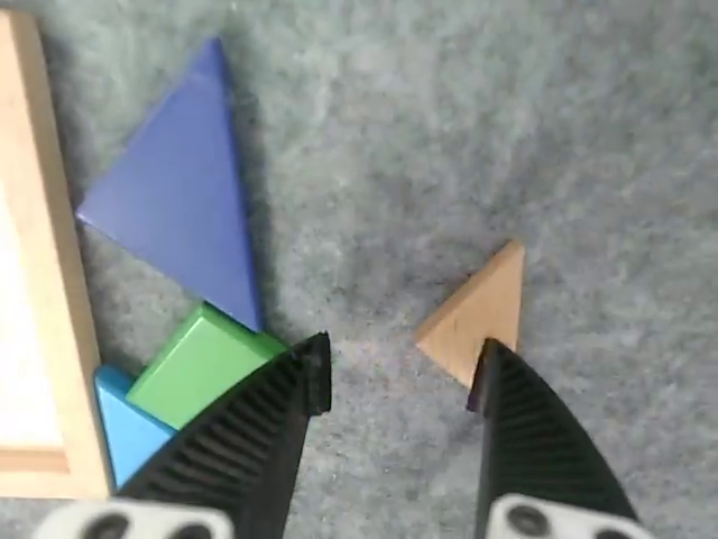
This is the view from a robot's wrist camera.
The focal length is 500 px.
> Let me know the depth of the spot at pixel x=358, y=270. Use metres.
Depth: 0.122 m.
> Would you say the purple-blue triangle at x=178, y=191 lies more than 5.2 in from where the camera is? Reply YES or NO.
NO.
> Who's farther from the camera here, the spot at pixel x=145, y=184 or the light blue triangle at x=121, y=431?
The light blue triangle at x=121, y=431 is the more distant one.
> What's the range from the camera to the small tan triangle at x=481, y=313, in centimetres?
12.1 cm or so.
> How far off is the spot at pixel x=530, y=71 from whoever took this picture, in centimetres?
Somewhere near 10.3 cm.
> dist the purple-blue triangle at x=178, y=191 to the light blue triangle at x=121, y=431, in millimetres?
Best guess: 67 mm.
